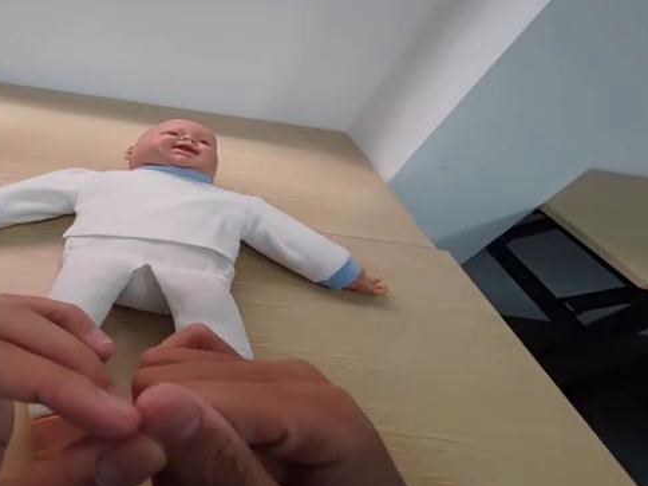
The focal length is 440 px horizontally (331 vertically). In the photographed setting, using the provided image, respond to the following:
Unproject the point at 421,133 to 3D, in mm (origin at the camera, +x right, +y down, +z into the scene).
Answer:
(142, -222, 752)

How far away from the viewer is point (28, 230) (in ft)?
1.307

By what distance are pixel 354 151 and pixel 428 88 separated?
0.175 metres

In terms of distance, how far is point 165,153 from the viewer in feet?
1.498

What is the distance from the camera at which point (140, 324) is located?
1.314ft

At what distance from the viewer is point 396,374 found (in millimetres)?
471

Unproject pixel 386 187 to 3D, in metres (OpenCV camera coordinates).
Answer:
(0.094, -0.118, 0.787)

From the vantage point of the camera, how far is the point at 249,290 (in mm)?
481

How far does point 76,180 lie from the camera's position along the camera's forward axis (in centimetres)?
41.9

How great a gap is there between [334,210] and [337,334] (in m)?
0.253

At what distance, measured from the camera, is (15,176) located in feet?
1.525

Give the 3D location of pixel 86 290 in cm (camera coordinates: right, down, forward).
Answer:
(-17.4, 5.6, 32.0)

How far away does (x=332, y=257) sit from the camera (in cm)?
51.3

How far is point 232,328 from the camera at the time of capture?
37.0 cm
